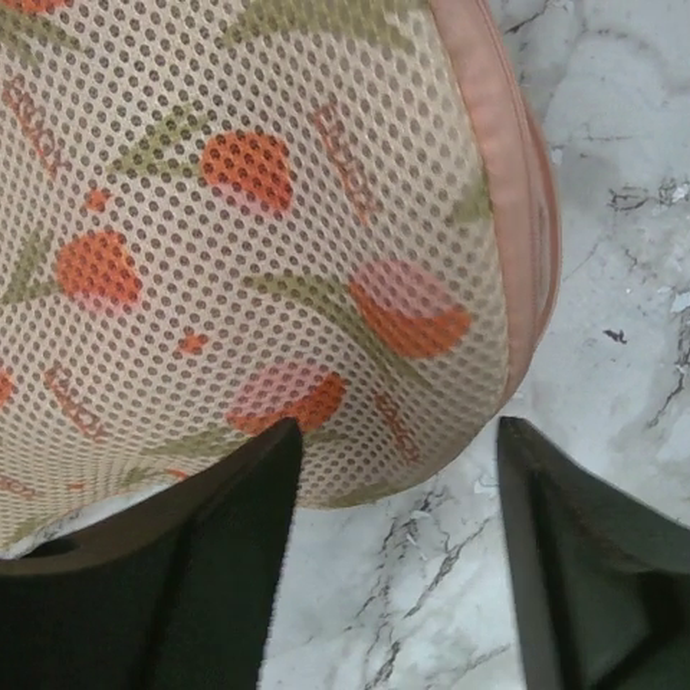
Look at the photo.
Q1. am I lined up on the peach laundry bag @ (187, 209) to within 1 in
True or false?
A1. false

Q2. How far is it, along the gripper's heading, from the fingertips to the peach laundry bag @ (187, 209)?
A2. 1.1 in

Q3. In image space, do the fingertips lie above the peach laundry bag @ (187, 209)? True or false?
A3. false

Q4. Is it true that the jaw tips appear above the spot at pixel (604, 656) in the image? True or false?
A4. true

